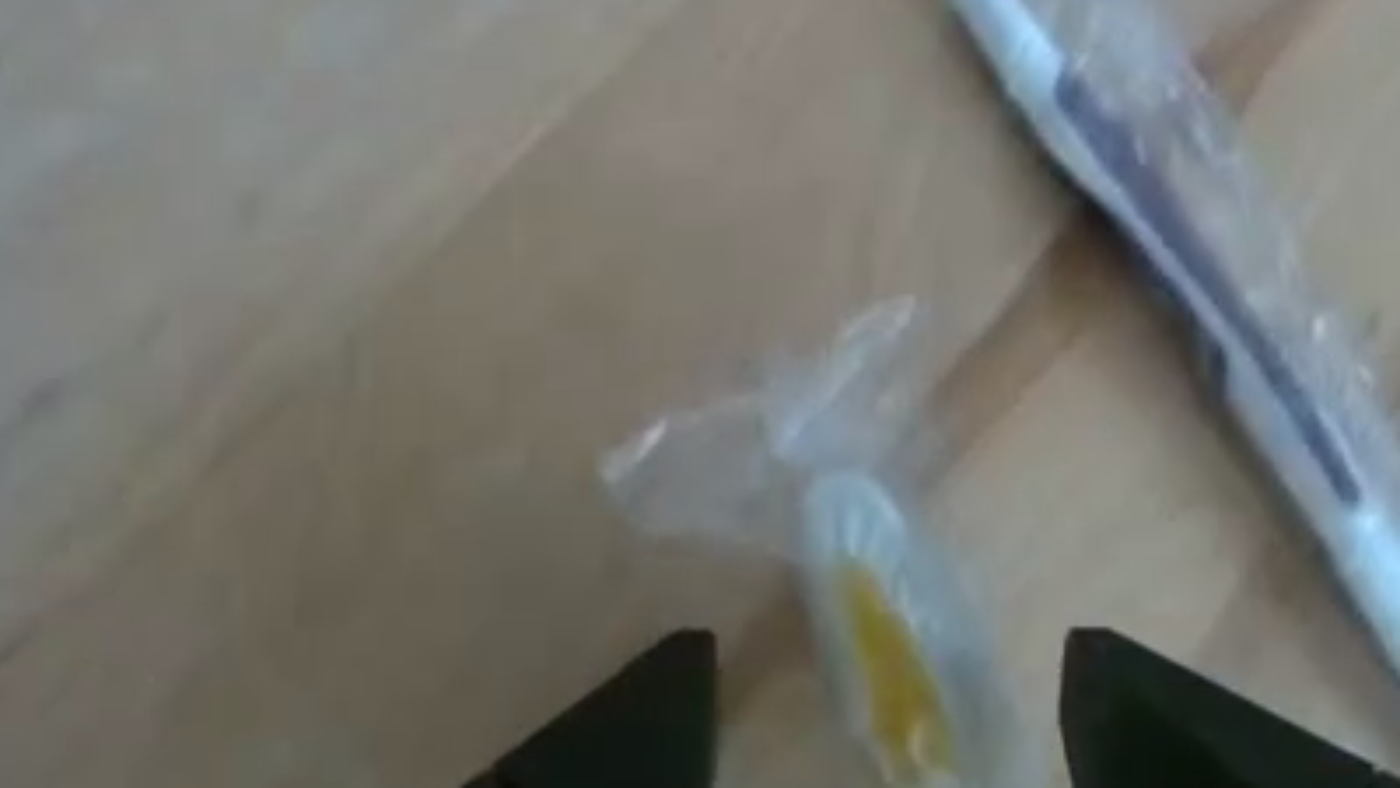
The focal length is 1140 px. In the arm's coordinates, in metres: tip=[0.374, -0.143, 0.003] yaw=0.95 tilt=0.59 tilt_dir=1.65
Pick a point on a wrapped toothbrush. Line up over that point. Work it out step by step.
Wrapped toothbrush: at (915, 702)
Where the gripper would land: (859, 661)
Offset right in the picture: about 0.006 m
Offset up in the picture: about -0.005 m
Picture right, in the arm's axes = (cos(yaw), sin(yaw)) = (cos(0.95), sin(0.95)) = (0.582, 0.813)
Picture up, in the arm's axes = (-sin(yaw), cos(yaw)) = (-0.813, 0.582)
Move = offset right * picture right + offset up * picture up = 0.006 * (0.582, 0.813) + (-0.005) * (-0.813, 0.582) = (0.008, 0.002) m
New position = tip + move = (0.374, -0.143) + (0.008, 0.002) = (0.382, -0.141) m
Distance to move = sqrt(0.008^2 + 0.002^2) = 0.008 m
Lined up before the move (within 0.02 m)? 0.008 < 0.02, so yes
